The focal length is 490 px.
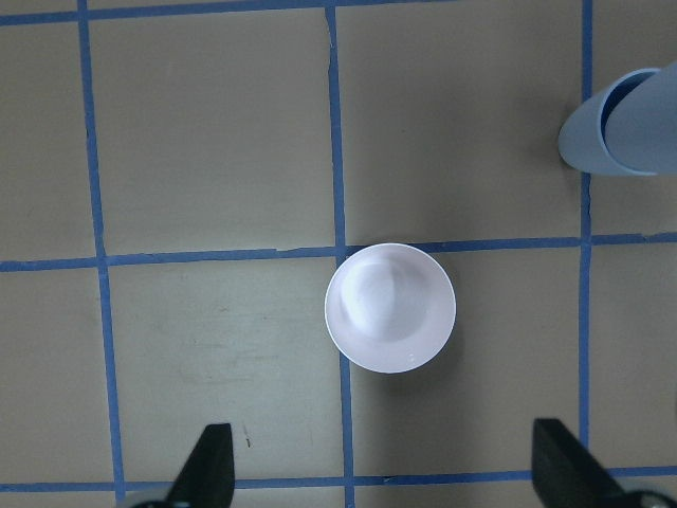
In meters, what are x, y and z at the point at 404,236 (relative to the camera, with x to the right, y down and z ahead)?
(0.062, -0.019, 0.483)

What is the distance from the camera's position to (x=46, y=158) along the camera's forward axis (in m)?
0.48

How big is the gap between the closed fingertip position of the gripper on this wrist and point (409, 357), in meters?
0.31

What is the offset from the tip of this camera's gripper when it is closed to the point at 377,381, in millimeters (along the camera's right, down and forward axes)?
(24, 69, 336)

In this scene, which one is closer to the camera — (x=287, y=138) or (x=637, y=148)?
(x=637, y=148)

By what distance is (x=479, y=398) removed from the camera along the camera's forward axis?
49.5 cm

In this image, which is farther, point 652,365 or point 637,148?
point 652,365

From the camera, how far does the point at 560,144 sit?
1.521ft

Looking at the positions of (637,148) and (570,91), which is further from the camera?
(570,91)

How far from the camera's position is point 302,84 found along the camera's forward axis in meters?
0.47

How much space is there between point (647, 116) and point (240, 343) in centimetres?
39.4

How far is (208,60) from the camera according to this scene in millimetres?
473

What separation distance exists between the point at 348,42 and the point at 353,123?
75mm

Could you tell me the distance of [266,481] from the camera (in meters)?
0.51

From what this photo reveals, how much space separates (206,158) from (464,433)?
1.240ft

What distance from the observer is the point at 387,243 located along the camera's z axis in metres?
0.44

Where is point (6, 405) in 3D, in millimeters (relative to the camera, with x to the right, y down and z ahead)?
(-348, 156, 508)

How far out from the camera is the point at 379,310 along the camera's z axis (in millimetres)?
487

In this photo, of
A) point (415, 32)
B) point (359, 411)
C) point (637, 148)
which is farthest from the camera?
point (359, 411)

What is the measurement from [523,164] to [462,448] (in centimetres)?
29.0

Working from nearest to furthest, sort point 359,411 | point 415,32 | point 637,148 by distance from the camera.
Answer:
point 637,148 < point 415,32 < point 359,411

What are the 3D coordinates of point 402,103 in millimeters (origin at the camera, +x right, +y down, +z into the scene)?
(59, -147, 472)

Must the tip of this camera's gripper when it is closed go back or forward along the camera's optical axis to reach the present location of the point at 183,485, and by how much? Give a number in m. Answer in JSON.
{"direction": "back", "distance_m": 0.047}

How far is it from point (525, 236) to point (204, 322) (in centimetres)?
32.9

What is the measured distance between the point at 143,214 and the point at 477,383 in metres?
0.37

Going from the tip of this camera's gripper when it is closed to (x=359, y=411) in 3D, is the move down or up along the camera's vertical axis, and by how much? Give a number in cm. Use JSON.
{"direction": "down", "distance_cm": 10.0}

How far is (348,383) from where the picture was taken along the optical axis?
49.7cm
